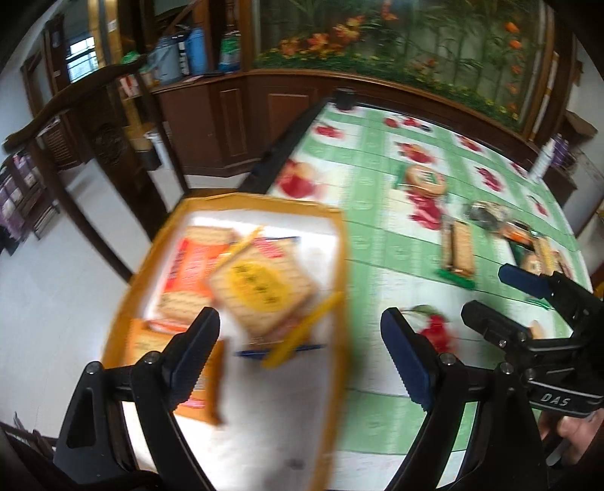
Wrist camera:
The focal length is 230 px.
Operator: What's the distance between the yellow biscuit bag near x=205, y=381 and the orange cracker pack near x=190, y=272? I need it in inches. Just the number.
Robot: 3.9
Operator: Now determine: the yellow-label cracker pack near x=264, y=289 or the tablecloth near x=377, y=241, which is farther from the camera?
Robot: tablecloth
Operator: Which is nearer to the camera, would you say: the yellow box near x=339, y=264 or the yellow biscuit bag near x=205, y=381?
Robot: yellow biscuit bag
Operator: Camera-to-orange cracker pack near x=190, y=272 range? I need it in inches. Just the number.
Robot: 7.8
Operator: Where along the depth axis is the point at x=320, y=383, counting from the camera? I need it in inches. Just the number.
Robot: 6.6
Operator: Judging from the image, how far is the yellow-label cracker pack near x=264, y=289 from the yellow box near x=339, y=264? I need it in inches. Just the number.
Robot: 2.8
